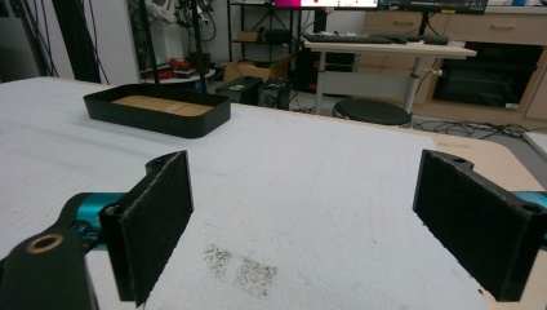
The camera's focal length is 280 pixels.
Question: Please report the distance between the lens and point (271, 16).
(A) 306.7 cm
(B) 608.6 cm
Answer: A

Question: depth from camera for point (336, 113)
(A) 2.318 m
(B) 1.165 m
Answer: B

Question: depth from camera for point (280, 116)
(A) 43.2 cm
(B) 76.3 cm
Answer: A

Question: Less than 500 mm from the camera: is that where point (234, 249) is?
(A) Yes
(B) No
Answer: A

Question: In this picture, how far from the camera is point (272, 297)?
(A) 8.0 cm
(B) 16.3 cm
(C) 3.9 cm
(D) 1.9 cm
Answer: B

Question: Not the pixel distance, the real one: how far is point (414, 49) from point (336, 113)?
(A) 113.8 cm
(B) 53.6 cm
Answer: B

